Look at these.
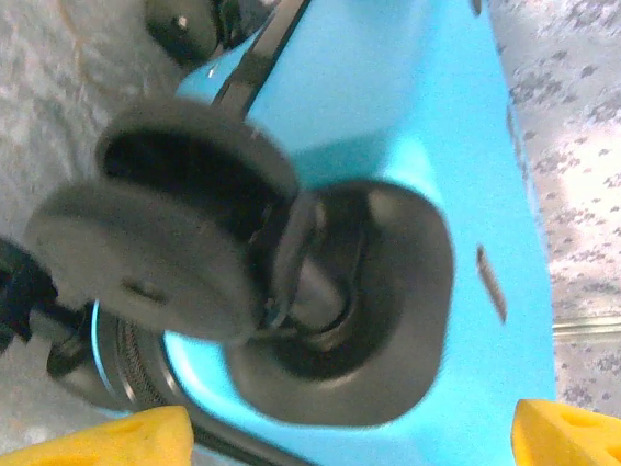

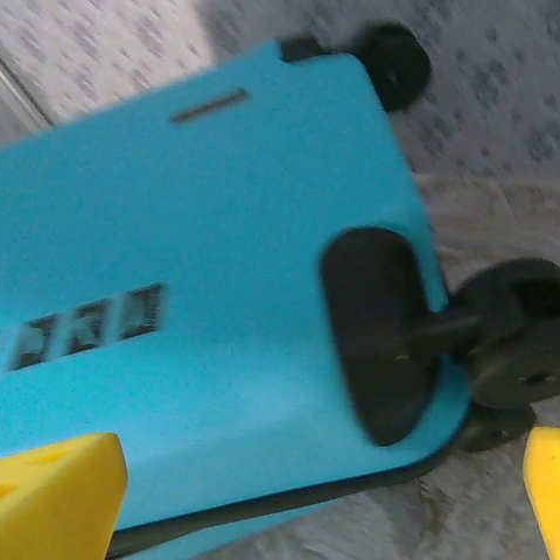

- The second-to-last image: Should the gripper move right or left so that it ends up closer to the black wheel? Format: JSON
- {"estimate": "left"}
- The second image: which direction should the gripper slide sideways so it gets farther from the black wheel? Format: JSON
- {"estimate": "left"}
